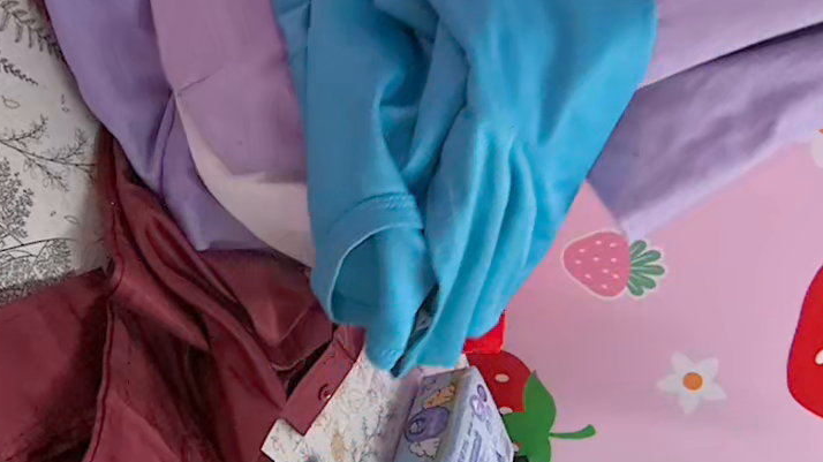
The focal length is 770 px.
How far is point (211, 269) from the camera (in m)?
0.420
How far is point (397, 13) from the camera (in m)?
0.351
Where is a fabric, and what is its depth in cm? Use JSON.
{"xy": [470, 15], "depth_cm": 31.7}
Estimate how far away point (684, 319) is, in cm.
76.0
